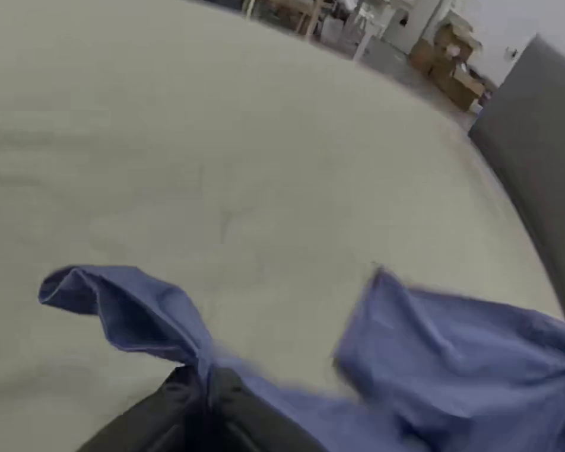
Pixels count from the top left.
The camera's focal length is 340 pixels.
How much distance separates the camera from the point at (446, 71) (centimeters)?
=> Around 470.1 cm.
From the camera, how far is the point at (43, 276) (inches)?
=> Around 9.2 in.
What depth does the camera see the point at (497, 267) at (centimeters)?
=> Around 63.4 cm.
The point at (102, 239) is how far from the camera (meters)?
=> Around 0.286 m.
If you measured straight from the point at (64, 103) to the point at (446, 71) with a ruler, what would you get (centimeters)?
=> Around 570.6 cm.
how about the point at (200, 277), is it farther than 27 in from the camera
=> No.
